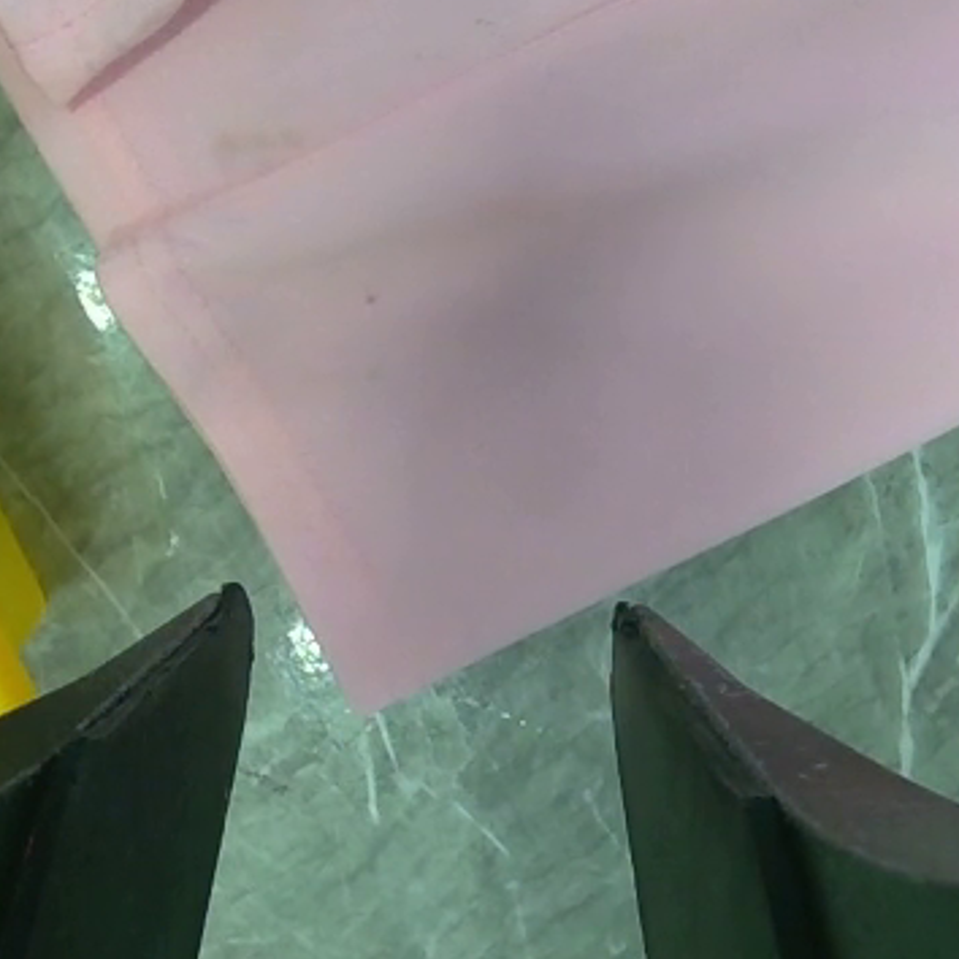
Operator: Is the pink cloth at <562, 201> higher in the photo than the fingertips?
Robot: Yes
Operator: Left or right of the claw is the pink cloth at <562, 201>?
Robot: Right
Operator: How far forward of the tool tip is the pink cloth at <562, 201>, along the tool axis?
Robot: 10.6cm
